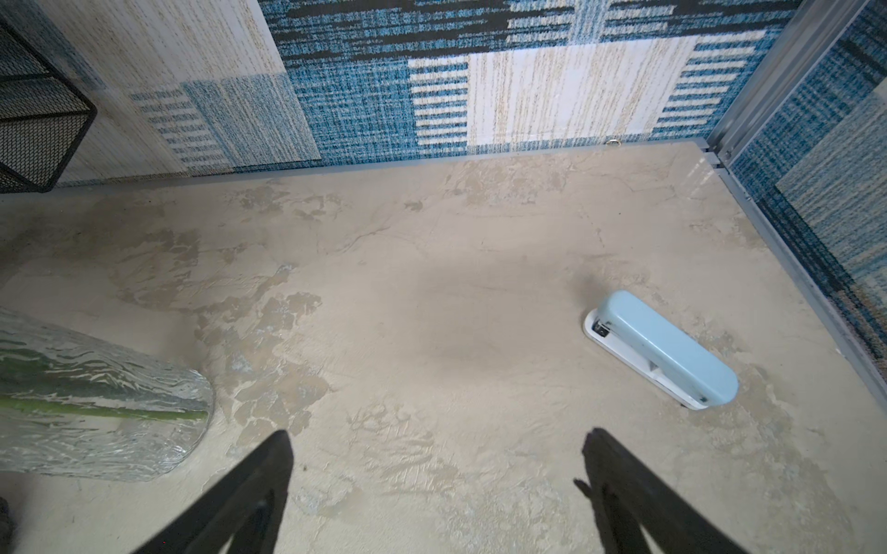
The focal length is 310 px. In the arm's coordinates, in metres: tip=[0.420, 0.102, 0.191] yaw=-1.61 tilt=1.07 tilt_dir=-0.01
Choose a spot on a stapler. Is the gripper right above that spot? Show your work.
Stapler: at (666, 349)
Spot straight below the gripper: (453, 485)
Error right in the picture ≈ 0.164 m
Error up in the picture ≈ 0.080 m
Picture right, in the arm's axes = (cos(yaw), sin(yaw)) = (cos(-1.61), sin(-1.61)) = (-0.039, -0.999)
Picture up, in the arm's axes = (-sin(yaw), cos(yaw)) = (0.999, -0.039)
Move = error right × picture right + error up × picture up = 0.164 × (-0.039, -0.999) + 0.080 × (0.999, -0.039) = (0.074, -0.167) m
Target = tip + move = (0.420, 0.102) + (0.074, -0.167) = (0.494, -0.065) m
Distance to move = √(0.074² + (-0.167)²) = 0.183 m
Lined up (within 0.02 m)? 0.183 ≥ 0.02, so no
